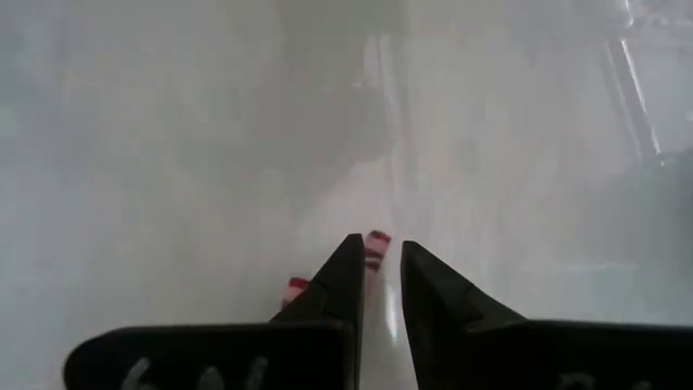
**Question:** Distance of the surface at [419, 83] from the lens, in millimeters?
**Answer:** around 162 millimeters

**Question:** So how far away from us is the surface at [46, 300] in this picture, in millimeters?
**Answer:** around 116 millimeters

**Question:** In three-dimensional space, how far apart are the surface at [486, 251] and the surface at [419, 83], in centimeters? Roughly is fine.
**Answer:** around 8 centimeters

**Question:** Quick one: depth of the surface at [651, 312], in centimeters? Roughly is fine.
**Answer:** around 15 centimeters

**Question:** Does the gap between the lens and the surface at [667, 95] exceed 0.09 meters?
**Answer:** yes

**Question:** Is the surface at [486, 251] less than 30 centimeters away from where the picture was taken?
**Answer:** yes

